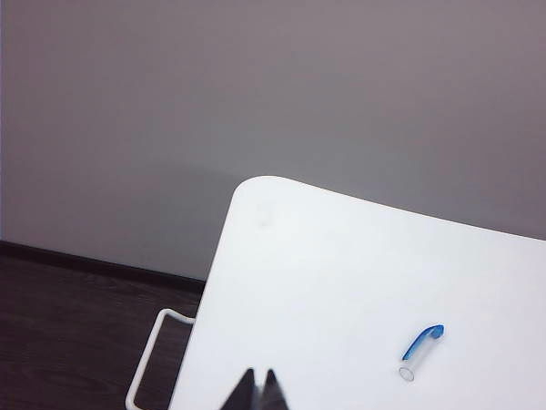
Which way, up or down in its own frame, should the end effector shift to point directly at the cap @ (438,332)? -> down
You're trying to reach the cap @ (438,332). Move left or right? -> right
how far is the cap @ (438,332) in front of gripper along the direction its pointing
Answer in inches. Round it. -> 8
